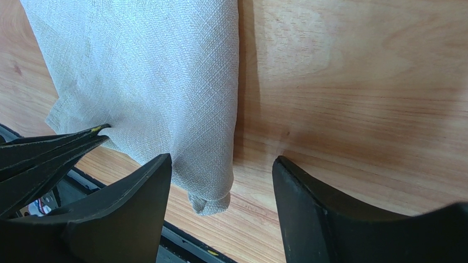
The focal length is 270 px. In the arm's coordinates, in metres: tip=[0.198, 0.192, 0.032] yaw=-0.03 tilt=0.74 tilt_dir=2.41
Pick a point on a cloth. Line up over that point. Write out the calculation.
Cloth: pixel (137, 36)
Spot straight below the gripper: (221, 159)
Offset right in the image ≈ -0.072 m
Offset up in the image ≈ 0.062 m
Image right, in the arm's axes = (cos(yaw), sin(yaw)) = (cos(-0.03), sin(-0.03)) = (1.000, -0.030)
Image up, in the arm's axes = (-sin(yaw), cos(yaw)) = (0.030, 1.000)
Move = offset right · image right + offset up · image up = -0.072 · (1.000, -0.030) + 0.062 · (0.030, 1.000) = (-0.070, 0.064) m
New position = tip + move = (0.198, 0.192) + (-0.070, 0.064) = (0.128, 0.256) m
Distance to move = √((-0.070)² + 0.064²) = 0.095 m
Lined up before the move (within 0.02 m)? 0.095 ≥ 0.02, so no
